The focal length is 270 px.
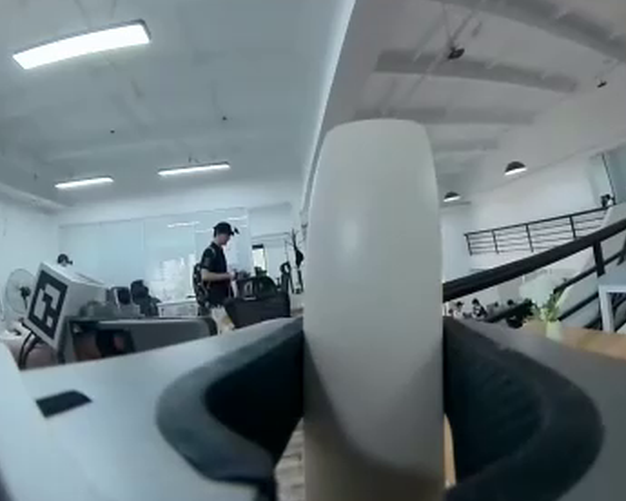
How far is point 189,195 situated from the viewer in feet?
18.485

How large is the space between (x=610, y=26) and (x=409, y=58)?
10.863 feet

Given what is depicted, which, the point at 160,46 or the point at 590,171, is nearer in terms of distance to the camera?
the point at 160,46

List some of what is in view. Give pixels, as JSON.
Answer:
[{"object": "white handset", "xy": [372, 273]}]

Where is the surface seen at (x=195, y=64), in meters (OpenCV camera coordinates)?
(-1.600, -2.209, 2.922)

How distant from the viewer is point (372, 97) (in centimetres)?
403.2

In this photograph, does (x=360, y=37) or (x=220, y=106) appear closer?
(x=360, y=37)

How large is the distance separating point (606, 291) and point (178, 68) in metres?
4.686

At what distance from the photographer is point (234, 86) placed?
3447 mm

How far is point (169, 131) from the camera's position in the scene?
14.401 ft

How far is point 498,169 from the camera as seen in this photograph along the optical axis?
6087 millimetres

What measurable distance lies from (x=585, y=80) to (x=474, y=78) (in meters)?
3.139

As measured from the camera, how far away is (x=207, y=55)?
2.797m

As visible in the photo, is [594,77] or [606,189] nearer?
[594,77]

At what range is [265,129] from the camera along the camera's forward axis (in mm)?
4730

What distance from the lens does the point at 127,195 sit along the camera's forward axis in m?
5.439

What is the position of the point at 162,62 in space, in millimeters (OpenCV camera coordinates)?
(-1990, -2158, 2799)

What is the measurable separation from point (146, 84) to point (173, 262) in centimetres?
349.5
